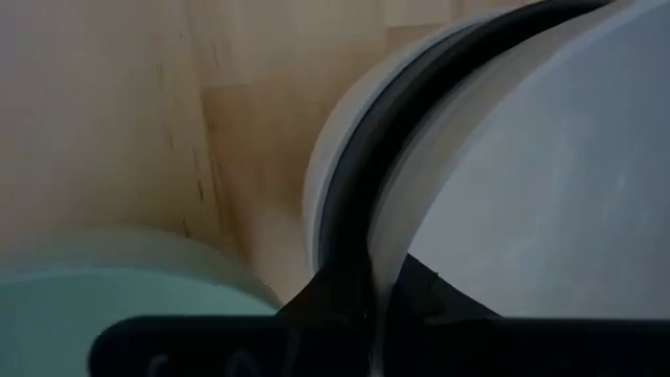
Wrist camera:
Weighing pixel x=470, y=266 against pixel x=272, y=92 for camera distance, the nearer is pixel x=470, y=266.
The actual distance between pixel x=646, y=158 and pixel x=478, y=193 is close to 6.3 cm.
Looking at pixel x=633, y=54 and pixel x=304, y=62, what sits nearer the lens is pixel x=633, y=54.
